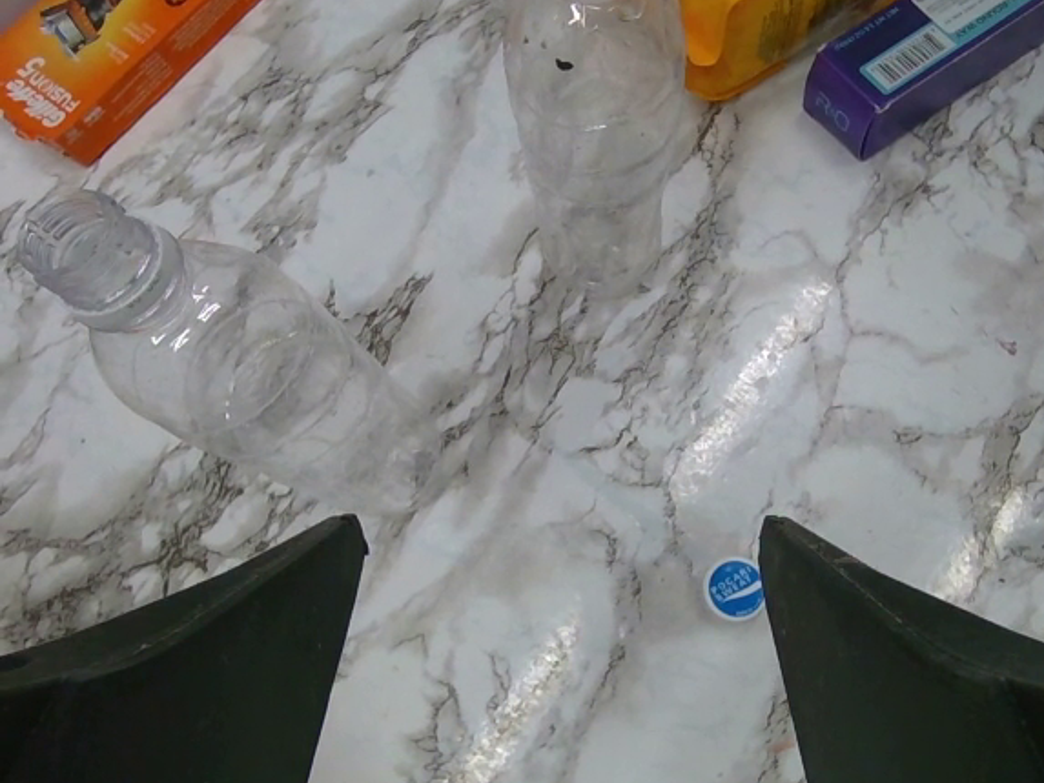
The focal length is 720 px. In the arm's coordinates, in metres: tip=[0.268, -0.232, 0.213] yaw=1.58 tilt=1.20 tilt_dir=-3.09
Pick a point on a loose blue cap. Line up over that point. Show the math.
Loose blue cap: pixel (736, 589)
Going straight down, the gripper lands at: (623, 615)
Offset right in the picture: about 0.051 m
Offset up in the picture: about 0.010 m
Picture right, in the arm's axes = (cos(yaw), sin(yaw)) = (cos(1.58), sin(1.58)) = (-0.009, 1.000)
Picture up, in the arm's axes = (-sin(yaw), cos(yaw)) = (-1.000, -0.009)
Move = offset right * picture right + offset up * picture up = 0.051 * (-0.009, 1.000) + 0.010 * (-1.000, -0.009) = (-0.010, 0.051) m
New position = tip + move = (0.268, -0.232) + (-0.010, 0.051) = (0.258, -0.181) m
Length of the move = sqrt((-0.010)^2 + 0.051^2) = 0.052 m
Already lined up (within 0.02 m)? 0.052 >= 0.02, so no
